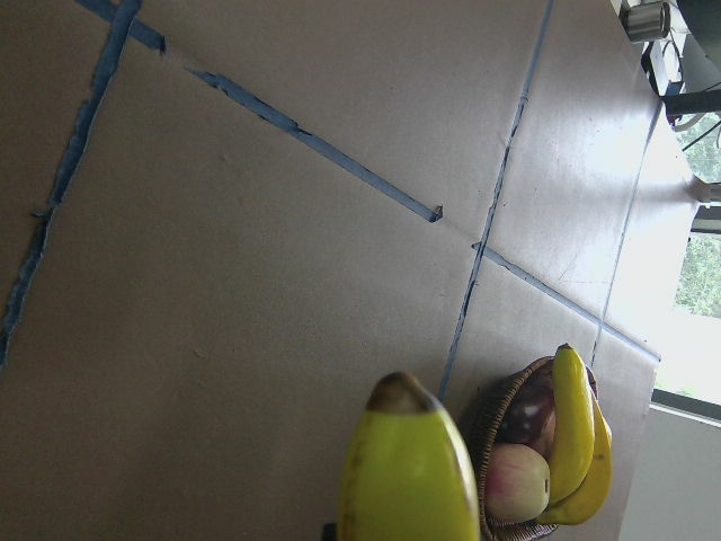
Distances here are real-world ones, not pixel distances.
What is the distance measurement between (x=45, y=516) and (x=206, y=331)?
0.131 meters

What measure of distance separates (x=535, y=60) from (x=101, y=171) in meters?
0.490

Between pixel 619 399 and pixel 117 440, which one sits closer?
pixel 117 440

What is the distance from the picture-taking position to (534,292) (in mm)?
661

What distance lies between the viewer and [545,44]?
0.599 meters

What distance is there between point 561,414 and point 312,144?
413mm

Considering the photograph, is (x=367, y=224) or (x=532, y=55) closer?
(x=367, y=224)

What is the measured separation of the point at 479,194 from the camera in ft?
1.778

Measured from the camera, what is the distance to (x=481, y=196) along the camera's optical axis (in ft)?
1.792

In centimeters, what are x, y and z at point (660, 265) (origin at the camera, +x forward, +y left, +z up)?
(104.1, -59.6, 1.6)

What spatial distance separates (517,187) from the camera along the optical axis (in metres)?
0.597

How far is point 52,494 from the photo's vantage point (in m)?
0.283

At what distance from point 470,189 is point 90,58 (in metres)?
0.362

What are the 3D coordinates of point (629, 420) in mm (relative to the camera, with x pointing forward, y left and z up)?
(1028, -527, -290)

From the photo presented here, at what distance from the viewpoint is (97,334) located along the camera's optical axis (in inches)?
11.39

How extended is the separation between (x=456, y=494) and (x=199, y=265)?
20.8cm

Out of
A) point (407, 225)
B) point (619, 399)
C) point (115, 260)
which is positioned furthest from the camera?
point (619, 399)

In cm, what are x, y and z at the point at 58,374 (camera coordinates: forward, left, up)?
(27.8, 16.1, -5.4)

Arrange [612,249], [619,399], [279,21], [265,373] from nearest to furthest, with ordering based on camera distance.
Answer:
[279,21], [265,373], [612,249], [619,399]

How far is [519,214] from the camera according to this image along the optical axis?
60.7 centimetres

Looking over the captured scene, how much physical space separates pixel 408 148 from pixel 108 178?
9.95 inches

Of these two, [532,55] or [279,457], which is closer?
[279,457]

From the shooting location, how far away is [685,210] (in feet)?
3.660
